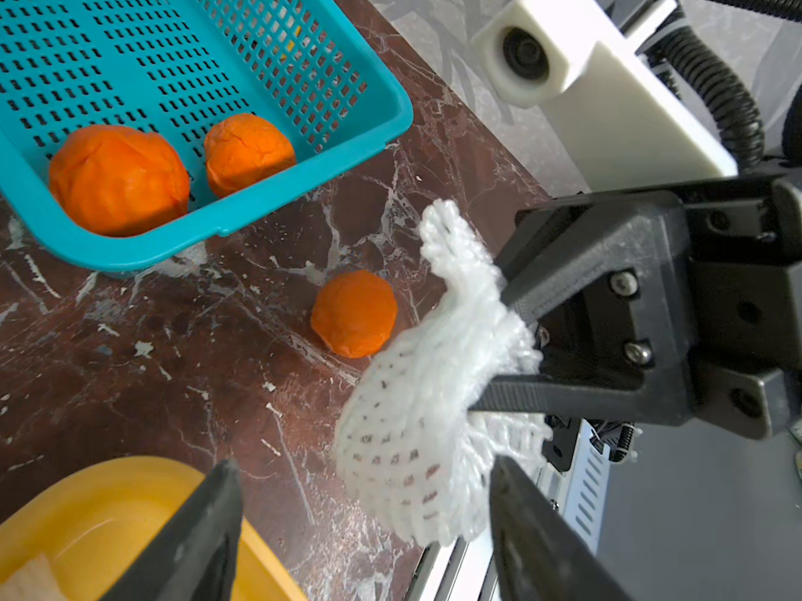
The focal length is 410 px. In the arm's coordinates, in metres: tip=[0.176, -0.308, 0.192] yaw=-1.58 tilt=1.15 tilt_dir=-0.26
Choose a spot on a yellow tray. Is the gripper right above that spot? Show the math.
Yellow tray: pixel (100, 514)
Spot straight below the gripper: (203, 524)
Error right in the picture: about -0.051 m
Error up in the picture: about 0.001 m
Picture right, in the arm's axes = (cos(yaw), sin(yaw)) = (cos(-1.58), sin(-1.58)) = (-0.009, -1.000)
Picture up, in the arm's axes = (-sin(yaw), cos(yaw)) = (1.000, -0.009)
Move = error right * picture right + error up * picture up = -0.051 * (-0.009, -1.000) + 0.001 * (1.000, -0.009) = (0.001, 0.051) m
Target = tip + move = (0.176, -0.308) + (0.001, 0.051) = (0.177, -0.257) m
Length of the move = sqrt(0.001^2 + 0.051^2) = 0.051 m
Lined up (within 0.02 m)? 0.051 >= 0.02, so no
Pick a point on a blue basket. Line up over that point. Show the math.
Blue basket: pixel (68, 7)
Spot straight below the gripper: (203, 524)
Error right in the picture: about -0.180 m
Error up in the picture: about 0.328 m
Picture right, in the arm's axes = (cos(yaw), sin(yaw)) = (cos(-1.58), sin(-1.58)) = (-0.009, -1.000)
Picture up, in the arm's axes = (-sin(yaw), cos(yaw)) = (1.000, -0.009)
Move = error right * picture right + error up * picture up = -0.180 * (-0.009, -1.000) + 0.328 * (1.000, -0.009) = (0.330, 0.177) m
Target = tip + move = (0.176, -0.308) + (0.330, 0.177) = (0.506, -0.131) m
Length of the move = sqrt(0.330^2 + 0.177^2) = 0.374 m
Already lined up (within 0.02 m)? 0.374 >= 0.02, so no
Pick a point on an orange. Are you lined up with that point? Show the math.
Orange: pixel (356, 308)
Spot straight below the gripper: (203, 524)
Error right in the picture: about 0.064 m
Error up in the picture: about 0.114 m
Picture right, in the arm's axes = (cos(yaw), sin(yaw)) = (cos(-1.58), sin(-1.58)) = (-0.009, -1.000)
Picture up, in the arm's axes = (-sin(yaw), cos(yaw)) = (1.000, -0.009)
Move = error right * picture right + error up * picture up = 0.064 * (-0.009, -1.000) + 0.114 * (1.000, -0.009) = (0.113, -0.065) m
Target = tip + move = (0.176, -0.308) + (0.113, -0.065) = (0.289, -0.373) m
Length of the move = sqrt(0.113^2 + (-0.065)^2) = 0.130 m
Lined up (within 0.02 m)? 0.130 >= 0.02, so no
